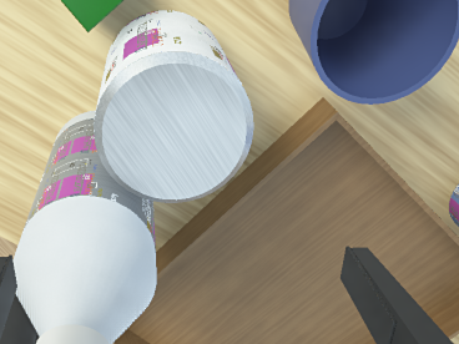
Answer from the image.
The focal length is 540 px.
Prompt: Moving forward 20in along where it's aimed, does the hand stay short of the cup at (377, 44)? Answer yes or no.
Response: No

Prompt: Along the approach axis only, how far from the fingertips to the tray at (283, 289)? Tell me briefly.
Response: 7.9in forward.

Prompt: Find: distance between gripper tips and the bottle at (82, 268). Tell me briefly.
Response: Around 2.3in, I'd say.

Prompt: From the wrist cam's point of view, where is the tray at (283, 289) relative to the gripper's aim, horizontally and vertically? Tell me briefly.
Response: Jog 3.9in to the right and 6.3in down.

